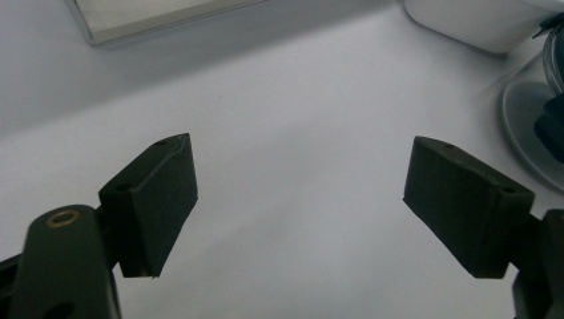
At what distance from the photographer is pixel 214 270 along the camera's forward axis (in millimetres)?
161

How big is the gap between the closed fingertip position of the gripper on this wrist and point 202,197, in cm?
9.0

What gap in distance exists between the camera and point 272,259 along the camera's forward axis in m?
0.168

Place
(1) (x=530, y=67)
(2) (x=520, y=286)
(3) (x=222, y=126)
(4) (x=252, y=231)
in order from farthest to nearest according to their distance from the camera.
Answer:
(1) (x=530, y=67) → (3) (x=222, y=126) → (4) (x=252, y=231) → (2) (x=520, y=286)

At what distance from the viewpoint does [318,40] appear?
0.800 feet

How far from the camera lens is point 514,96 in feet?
0.847

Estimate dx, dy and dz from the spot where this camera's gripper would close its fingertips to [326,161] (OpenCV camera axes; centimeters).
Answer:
(2.6, 0.6, 9.3)

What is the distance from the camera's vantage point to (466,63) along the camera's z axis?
0.267 m

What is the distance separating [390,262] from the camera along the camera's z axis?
181 millimetres

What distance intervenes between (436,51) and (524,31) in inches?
2.58

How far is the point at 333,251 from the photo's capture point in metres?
0.177

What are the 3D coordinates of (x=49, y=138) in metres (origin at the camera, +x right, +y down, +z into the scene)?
(-0.140, -0.013, 0.172)

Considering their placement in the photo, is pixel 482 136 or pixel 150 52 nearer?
pixel 150 52

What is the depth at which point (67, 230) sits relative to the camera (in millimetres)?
64

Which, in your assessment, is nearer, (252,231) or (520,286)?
(520,286)

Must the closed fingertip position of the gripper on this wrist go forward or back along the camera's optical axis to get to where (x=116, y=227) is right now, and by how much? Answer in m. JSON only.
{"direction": "back", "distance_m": 0.036}

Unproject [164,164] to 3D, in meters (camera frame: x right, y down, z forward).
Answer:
(-0.034, 0.001, 0.083)

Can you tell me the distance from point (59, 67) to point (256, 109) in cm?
13.4

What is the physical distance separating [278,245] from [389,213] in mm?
78

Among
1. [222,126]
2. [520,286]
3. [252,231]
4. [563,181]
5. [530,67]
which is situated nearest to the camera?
[520,286]

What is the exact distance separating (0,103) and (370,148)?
0.789 feet

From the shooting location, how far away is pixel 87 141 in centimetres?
17.6

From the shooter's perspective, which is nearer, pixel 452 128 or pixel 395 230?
pixel 395 230

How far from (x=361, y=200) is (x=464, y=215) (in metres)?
0.114

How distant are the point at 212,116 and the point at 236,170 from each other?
0.141ft

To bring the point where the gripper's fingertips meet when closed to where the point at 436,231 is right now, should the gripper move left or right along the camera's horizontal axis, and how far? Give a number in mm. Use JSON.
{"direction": "right", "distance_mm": 45}

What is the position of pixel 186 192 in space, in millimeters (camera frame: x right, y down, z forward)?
(-32, 11, 97)
